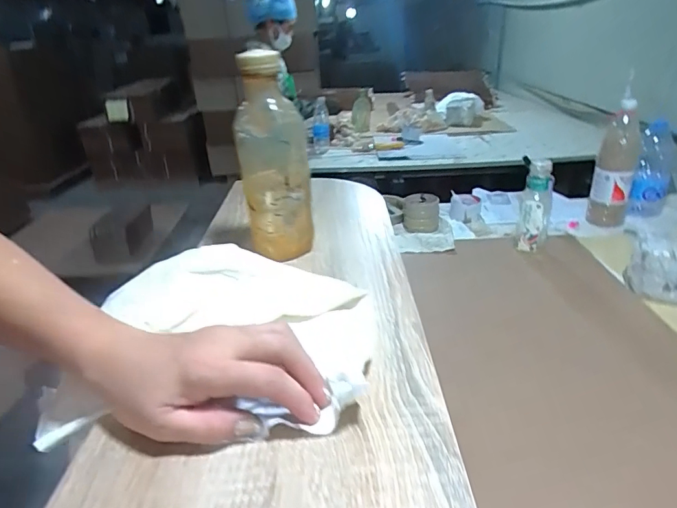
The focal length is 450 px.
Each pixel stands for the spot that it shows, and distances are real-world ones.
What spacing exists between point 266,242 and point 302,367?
0.229 m

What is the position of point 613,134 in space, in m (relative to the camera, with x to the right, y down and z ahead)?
(0.683, -0.297, 1.130)

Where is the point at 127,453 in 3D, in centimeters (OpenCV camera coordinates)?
(-13.2, 12.5, 28.6)

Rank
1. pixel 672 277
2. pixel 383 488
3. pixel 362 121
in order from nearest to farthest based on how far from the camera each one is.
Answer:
pixel 383 488
pixel 672 277
pixel 362 121

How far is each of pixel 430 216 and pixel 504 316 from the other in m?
0.358

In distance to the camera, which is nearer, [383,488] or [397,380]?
[383,488]

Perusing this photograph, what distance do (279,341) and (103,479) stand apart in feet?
0.424

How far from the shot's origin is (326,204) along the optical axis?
0.653 metres

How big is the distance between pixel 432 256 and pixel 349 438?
32.16 inches

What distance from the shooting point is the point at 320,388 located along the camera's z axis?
30.2 cm

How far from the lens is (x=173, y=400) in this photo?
278 mm

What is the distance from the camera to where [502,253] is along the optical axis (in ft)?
3.517

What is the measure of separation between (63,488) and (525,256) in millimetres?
992

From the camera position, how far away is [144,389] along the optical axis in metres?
0.275

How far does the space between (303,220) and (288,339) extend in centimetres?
21.6

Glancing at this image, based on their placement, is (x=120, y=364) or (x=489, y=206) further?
(x=489, y=206)

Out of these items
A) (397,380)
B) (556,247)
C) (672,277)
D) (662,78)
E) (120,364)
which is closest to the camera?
(120,364)

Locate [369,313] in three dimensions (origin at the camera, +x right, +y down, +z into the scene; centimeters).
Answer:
(2.8, 5.4, 41.1)

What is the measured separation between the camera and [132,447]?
288mm

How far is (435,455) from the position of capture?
0.897 feet

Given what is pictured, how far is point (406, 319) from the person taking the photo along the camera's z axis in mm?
400

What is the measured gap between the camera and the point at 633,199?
4.007ft

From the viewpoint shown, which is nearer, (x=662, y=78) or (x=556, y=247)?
(x=556, y=247)
